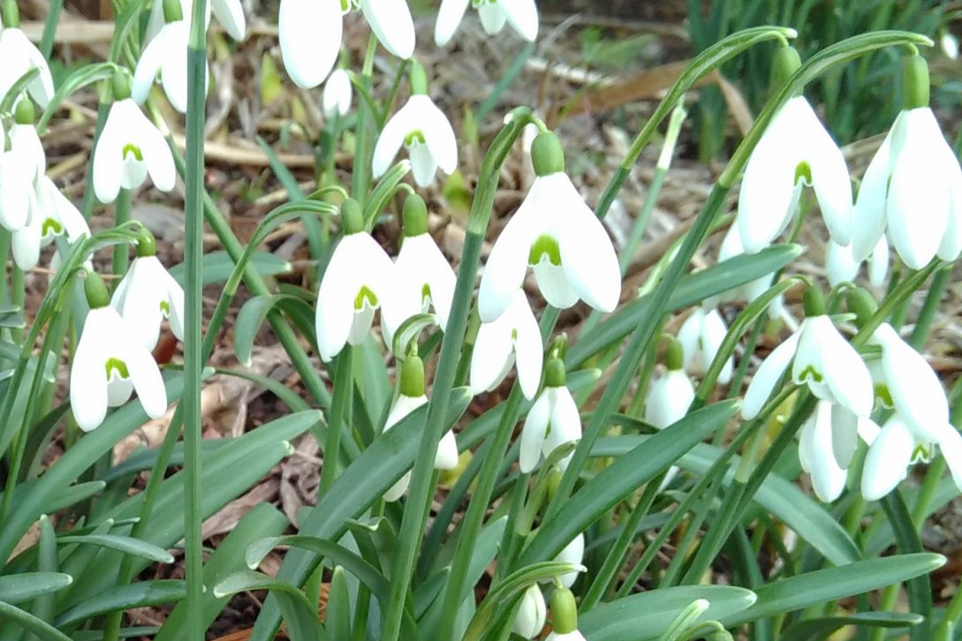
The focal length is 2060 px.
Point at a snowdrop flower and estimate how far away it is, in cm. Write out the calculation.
Pixel: (912, 183)
Edges: (910, 268), (917, 56)
Size in pixels = sqrt((917 - 910)**2 + (268 - 56)**2) = 212 px
Real size ~ 3.2 cm
Depth = focal length * real size / size in pixels = 2060 * 3.2 / 212 = 31.1 cm
